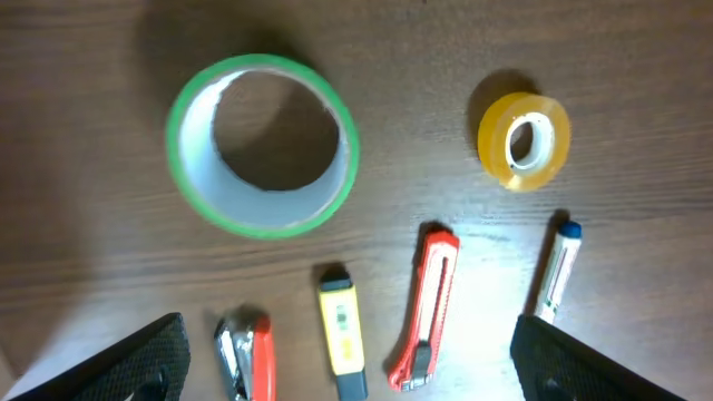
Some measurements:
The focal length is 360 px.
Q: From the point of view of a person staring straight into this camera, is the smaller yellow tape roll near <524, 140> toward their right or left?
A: left
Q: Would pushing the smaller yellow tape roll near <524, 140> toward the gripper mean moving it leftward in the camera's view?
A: yes
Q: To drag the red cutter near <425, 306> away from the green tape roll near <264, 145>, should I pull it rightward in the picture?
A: yes
